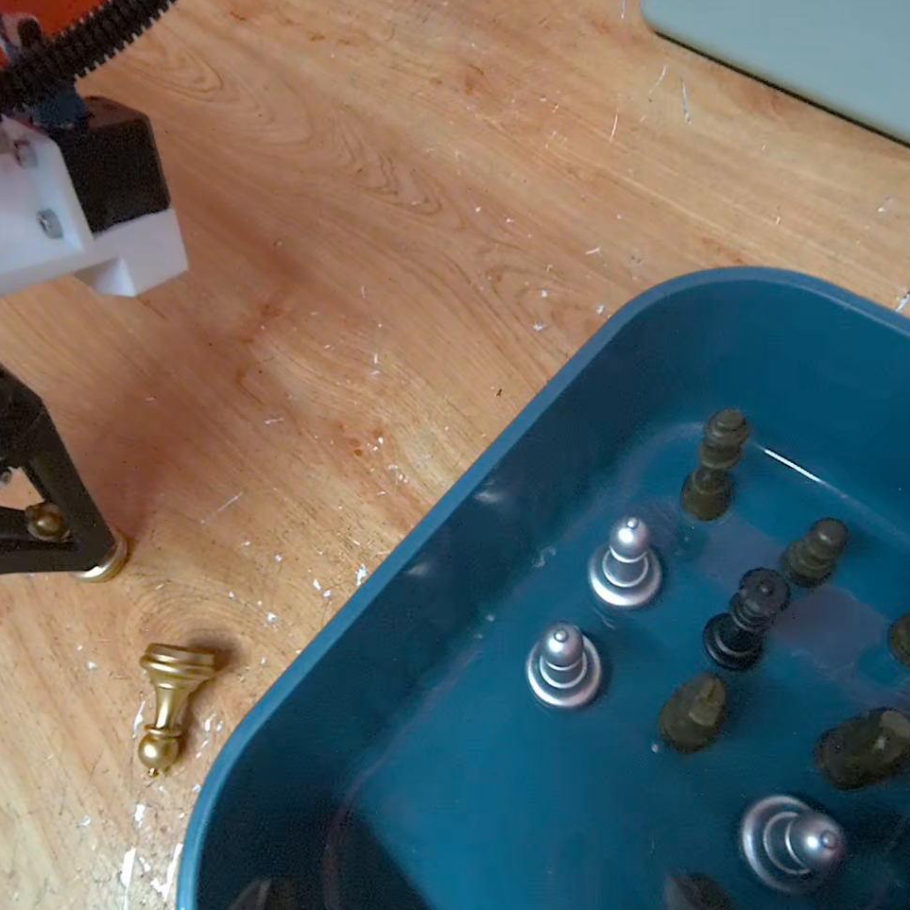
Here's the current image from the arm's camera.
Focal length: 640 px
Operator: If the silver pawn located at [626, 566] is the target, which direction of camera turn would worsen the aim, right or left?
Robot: Left
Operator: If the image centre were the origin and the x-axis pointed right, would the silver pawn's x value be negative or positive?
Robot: Positive
